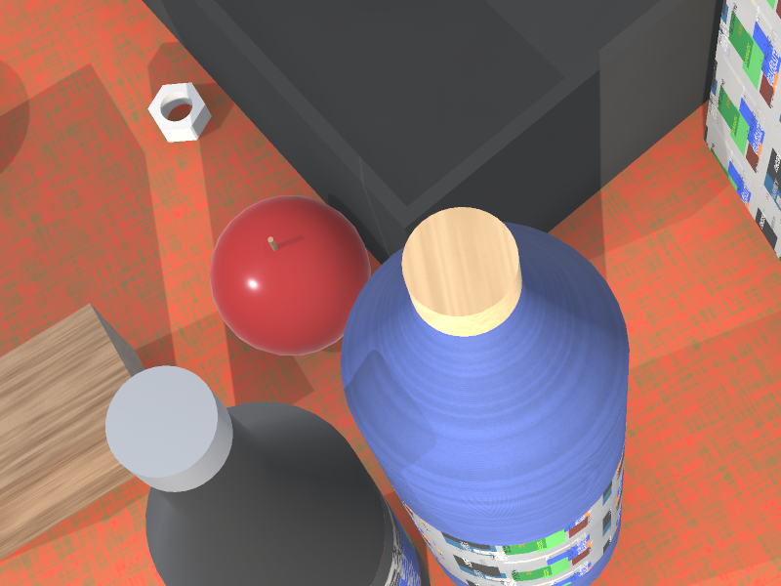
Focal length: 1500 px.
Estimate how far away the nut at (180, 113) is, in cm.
76.2
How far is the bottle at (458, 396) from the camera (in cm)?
44.8
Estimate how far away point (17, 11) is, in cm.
80.0
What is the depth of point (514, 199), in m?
0.65
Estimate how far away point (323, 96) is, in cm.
75.4
